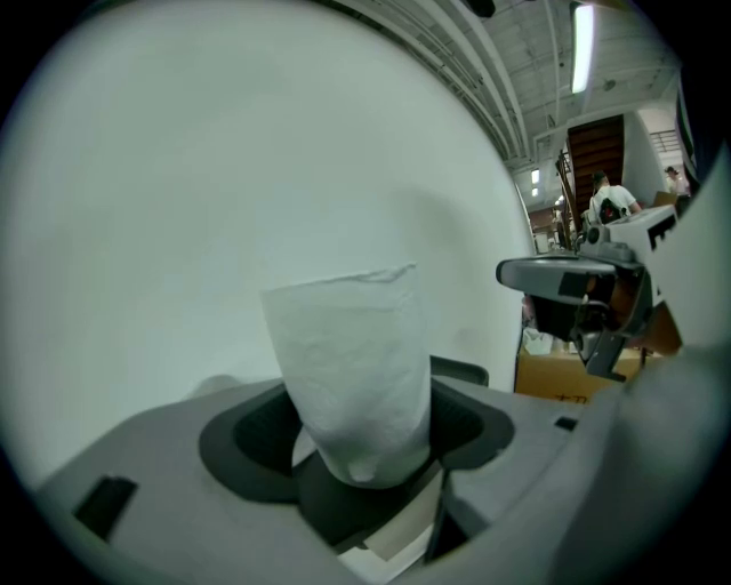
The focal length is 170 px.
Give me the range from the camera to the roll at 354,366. 2.7 inches
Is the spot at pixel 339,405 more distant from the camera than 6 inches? nope
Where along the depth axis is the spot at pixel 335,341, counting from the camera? 2.7 inches
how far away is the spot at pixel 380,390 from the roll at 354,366 0.7 inches
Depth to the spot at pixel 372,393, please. 2.8 inches
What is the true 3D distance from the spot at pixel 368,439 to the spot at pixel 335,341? 2.3 inches
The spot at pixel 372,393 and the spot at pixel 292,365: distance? 1.5 inches
